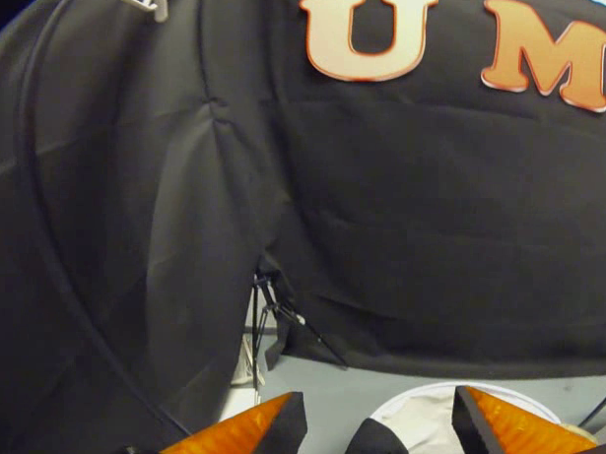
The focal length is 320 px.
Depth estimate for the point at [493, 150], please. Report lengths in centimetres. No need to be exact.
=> 62 centimetres
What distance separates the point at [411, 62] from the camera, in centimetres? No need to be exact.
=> 59 centimetres
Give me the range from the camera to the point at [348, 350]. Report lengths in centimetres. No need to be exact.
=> 110 centimetres
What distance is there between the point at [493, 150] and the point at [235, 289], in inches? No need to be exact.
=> 33 inches
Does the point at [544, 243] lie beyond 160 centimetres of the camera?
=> no
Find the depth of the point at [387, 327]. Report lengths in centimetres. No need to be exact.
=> 99 centimetres
